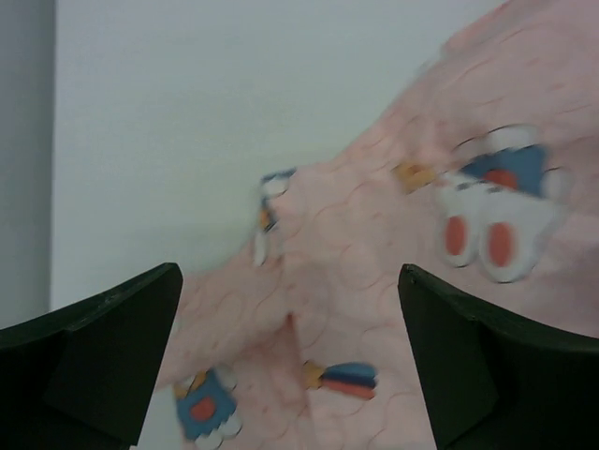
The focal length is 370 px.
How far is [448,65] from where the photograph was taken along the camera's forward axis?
26.0 cm

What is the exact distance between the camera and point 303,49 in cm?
29.8

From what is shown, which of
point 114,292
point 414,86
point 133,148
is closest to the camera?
point 114,292

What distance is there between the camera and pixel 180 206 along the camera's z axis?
0.33 meters

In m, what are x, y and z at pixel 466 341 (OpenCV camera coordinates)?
(0.040, 0.027, 0.088)

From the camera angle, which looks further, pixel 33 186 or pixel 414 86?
pixel 33 186

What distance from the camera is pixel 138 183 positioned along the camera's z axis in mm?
339

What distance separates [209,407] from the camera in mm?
301

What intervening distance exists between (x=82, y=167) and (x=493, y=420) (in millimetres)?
395

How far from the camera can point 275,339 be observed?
285mm

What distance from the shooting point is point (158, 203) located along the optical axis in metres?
0.33

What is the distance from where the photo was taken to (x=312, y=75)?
0.29m

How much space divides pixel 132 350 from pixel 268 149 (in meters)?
0.22

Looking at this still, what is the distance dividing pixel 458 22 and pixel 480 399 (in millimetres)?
273

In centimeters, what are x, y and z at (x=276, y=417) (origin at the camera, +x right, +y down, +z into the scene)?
(-2.0, 14.6, 28.4)

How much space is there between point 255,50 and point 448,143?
7.06 inches

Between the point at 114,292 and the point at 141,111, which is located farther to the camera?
the point at 141,111

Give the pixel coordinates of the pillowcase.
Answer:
(393, 281)
